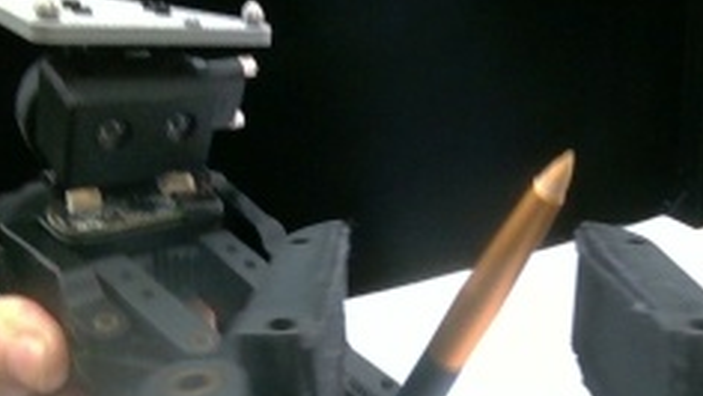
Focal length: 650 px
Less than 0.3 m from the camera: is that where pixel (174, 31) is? yep
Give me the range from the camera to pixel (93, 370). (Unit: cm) 13.9 cm from the camera.
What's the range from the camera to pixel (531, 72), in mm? Maybe 1355 mm.
